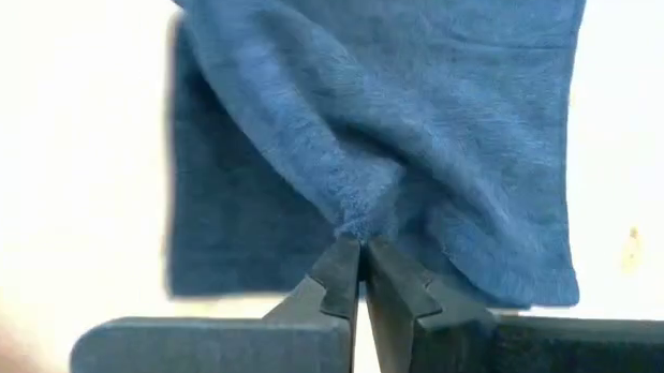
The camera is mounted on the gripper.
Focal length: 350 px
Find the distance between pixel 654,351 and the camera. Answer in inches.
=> ~1.4in
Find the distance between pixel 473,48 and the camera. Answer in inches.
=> ~6.6in
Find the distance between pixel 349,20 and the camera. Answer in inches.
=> ~6.0in
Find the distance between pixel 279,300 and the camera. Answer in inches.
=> ~5.6in
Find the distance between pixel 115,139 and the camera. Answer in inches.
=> ~5.1in
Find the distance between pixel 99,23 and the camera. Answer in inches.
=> ~5.1in
